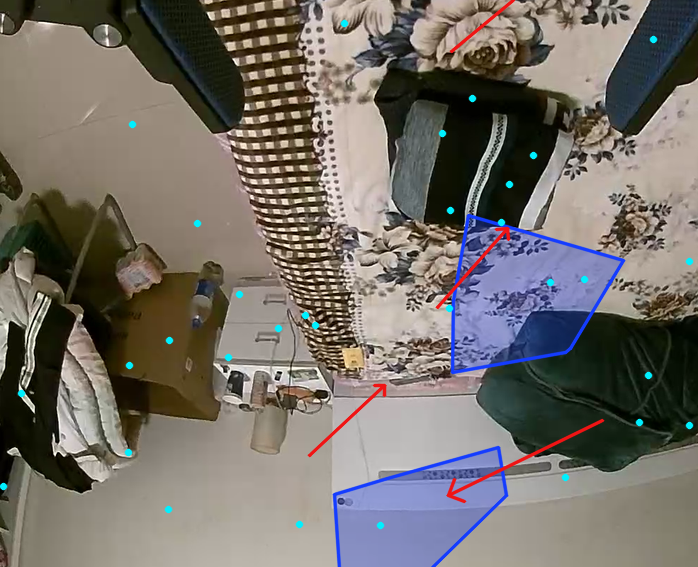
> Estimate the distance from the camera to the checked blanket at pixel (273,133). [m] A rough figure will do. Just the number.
0.8
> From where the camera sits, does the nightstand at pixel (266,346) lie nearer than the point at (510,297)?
No
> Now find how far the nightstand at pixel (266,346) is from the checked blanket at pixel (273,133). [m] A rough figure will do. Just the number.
1.2
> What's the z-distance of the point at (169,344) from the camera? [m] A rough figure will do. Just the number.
1.8
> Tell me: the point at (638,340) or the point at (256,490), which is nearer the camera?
point at (638,340)
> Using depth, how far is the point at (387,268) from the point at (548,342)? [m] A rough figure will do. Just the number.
0.6
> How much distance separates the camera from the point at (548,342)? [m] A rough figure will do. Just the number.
1.2
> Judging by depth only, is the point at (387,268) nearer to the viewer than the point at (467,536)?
Yes
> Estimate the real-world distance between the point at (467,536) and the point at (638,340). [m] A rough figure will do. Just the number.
1.0
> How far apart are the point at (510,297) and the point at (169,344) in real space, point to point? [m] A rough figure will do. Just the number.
1.4
